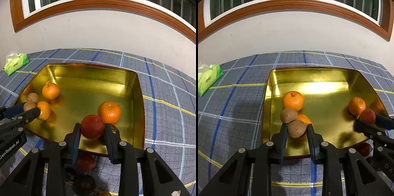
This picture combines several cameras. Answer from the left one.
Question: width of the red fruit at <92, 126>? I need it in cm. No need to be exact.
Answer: 3 centimeters

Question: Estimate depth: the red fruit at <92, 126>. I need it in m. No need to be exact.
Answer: 0.11 meters

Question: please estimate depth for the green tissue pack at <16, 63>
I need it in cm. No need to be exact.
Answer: 31 centimeters

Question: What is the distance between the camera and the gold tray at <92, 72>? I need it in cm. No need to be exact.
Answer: 22 centimeters

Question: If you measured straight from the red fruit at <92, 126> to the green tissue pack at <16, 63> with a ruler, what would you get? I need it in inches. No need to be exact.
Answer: 19 inches

